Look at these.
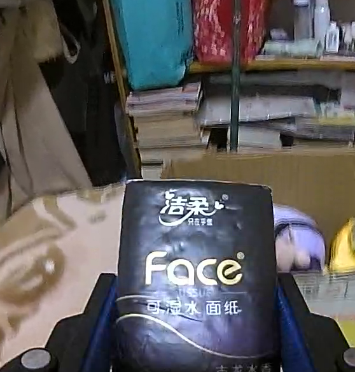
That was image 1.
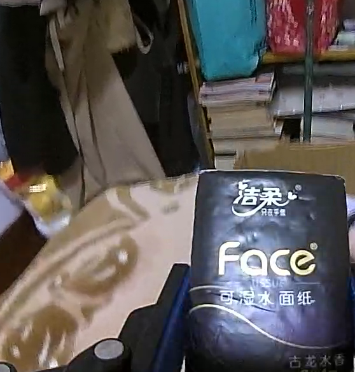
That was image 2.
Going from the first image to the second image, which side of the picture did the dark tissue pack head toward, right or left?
right
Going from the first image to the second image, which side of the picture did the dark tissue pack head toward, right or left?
right
